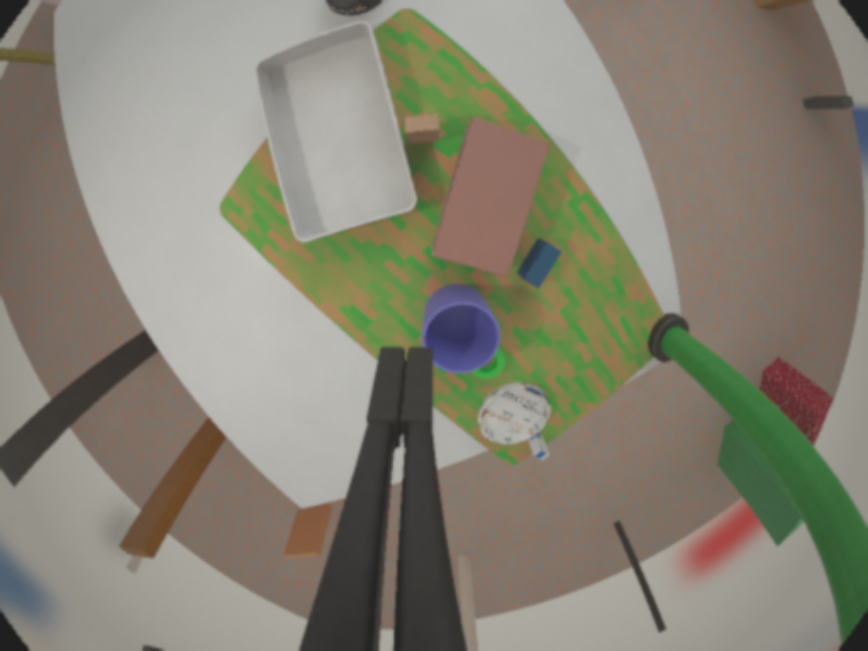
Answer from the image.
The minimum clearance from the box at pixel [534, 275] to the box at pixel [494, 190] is 3 cm.
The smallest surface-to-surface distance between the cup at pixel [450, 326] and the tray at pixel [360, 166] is 11 cm.
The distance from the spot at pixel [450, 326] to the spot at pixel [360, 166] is 25 cm.
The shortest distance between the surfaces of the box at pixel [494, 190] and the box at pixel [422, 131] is 3 cm.
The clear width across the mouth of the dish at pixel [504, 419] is 12 cm.
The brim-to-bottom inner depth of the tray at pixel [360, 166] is 4 cm.
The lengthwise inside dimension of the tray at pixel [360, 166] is 25 cm.
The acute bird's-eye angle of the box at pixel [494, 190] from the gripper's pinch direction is 75°.
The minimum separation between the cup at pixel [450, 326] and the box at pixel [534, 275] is 6 cm.
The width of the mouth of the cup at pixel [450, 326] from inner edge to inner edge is 9 cm.
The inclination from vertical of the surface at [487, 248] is 90°.
